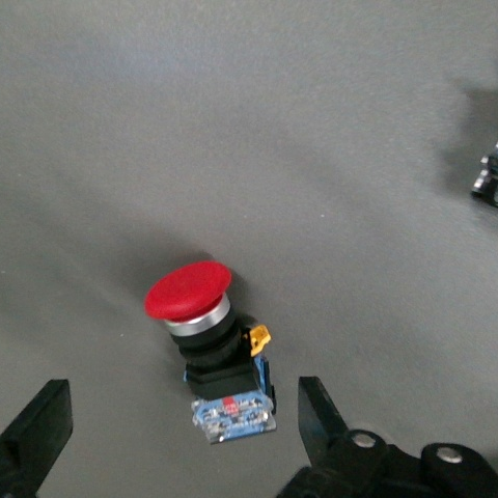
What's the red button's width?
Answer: It measures about 0.038 meters.
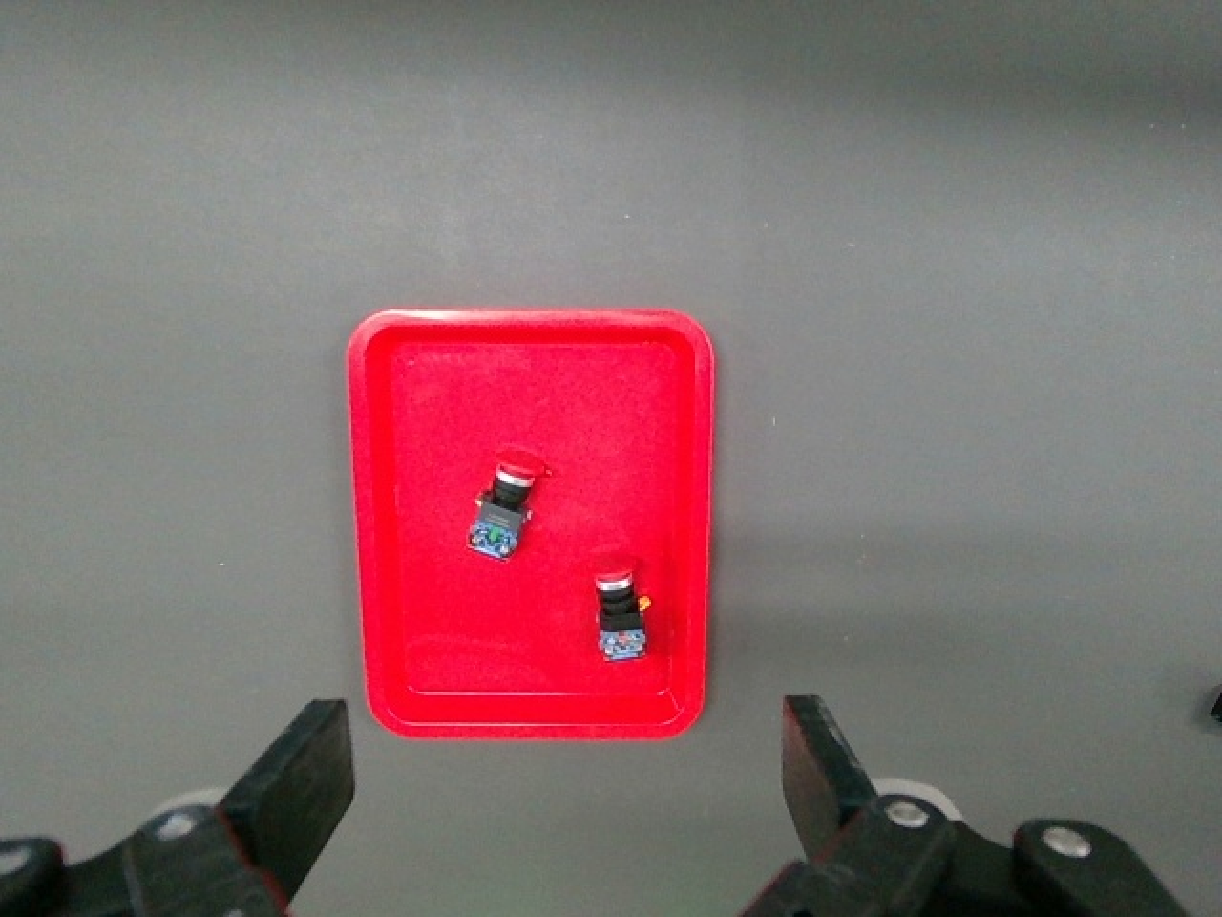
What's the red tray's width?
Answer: It measures about 0.269 meters.
